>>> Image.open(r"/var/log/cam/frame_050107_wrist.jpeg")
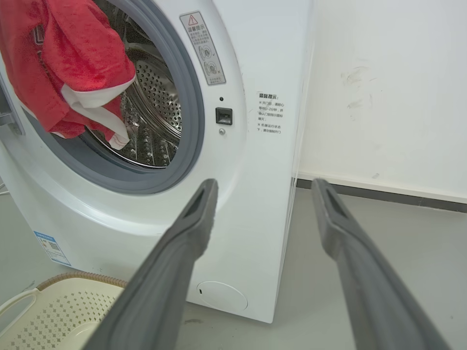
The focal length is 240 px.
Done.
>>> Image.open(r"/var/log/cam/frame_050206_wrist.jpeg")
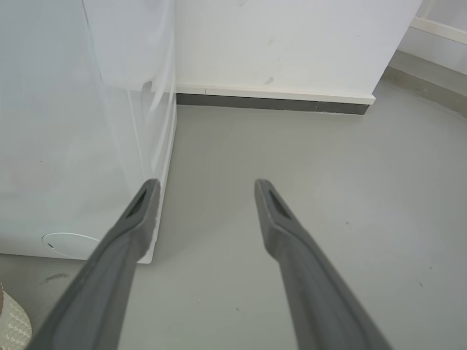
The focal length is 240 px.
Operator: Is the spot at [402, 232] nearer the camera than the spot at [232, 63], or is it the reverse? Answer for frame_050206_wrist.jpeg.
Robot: spot at [402, 232]
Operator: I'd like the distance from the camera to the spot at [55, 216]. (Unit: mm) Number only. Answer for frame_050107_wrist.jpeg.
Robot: 553
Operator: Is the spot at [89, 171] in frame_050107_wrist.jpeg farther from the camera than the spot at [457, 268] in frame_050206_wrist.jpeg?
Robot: Nope
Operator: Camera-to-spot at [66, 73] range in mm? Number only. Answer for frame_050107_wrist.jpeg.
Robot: 249
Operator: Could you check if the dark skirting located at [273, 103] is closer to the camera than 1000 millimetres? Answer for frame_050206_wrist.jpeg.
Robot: Yep
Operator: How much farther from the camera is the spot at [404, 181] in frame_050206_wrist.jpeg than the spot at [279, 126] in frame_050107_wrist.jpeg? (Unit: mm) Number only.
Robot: 434
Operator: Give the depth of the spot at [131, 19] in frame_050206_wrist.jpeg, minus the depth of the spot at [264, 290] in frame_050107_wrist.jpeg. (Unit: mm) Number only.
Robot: -235
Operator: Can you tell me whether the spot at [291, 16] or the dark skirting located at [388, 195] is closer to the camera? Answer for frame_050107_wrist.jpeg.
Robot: spot at [291, 16]
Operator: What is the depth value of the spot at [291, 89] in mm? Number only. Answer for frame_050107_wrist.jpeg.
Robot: 259
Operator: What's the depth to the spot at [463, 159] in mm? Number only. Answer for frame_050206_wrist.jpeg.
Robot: 832
